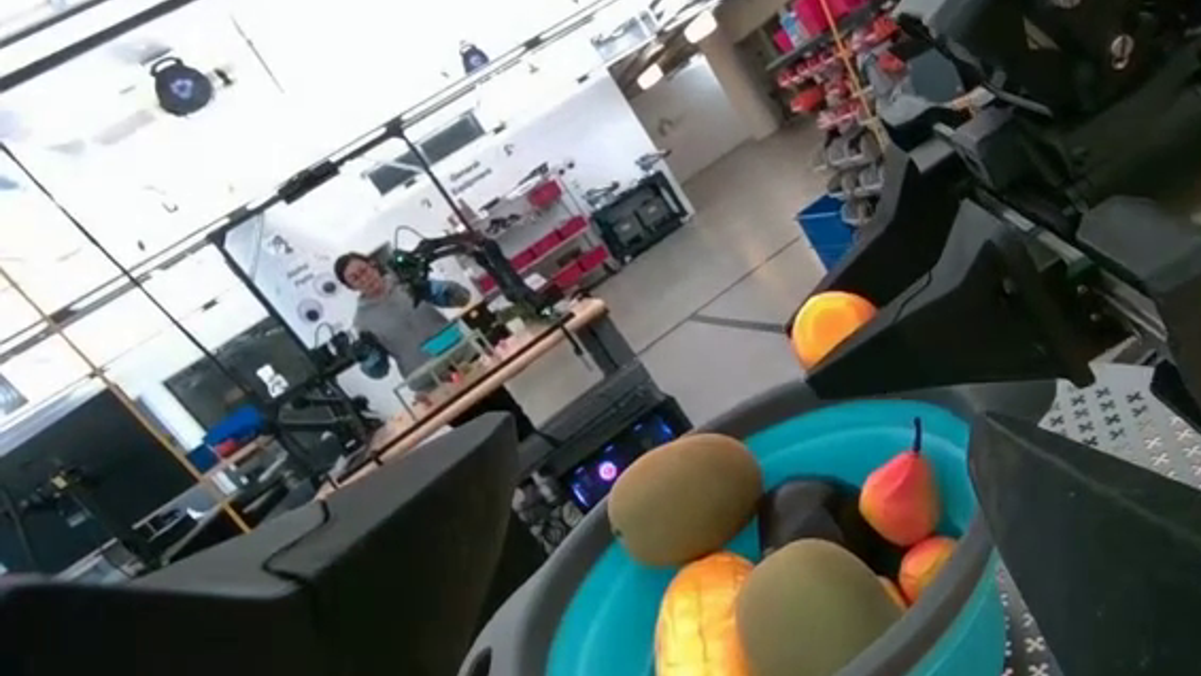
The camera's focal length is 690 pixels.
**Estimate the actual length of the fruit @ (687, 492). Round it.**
The longest side of the fruit @ (687, 492) is approximately 7 centimetres.

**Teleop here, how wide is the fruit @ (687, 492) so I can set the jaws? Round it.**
The estimated width of the fruit @ (687, 492) is 5 centimetres.

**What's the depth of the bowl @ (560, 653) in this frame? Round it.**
The bowl @ (560, 653) lies at roughly 28 centimetres from the camera.

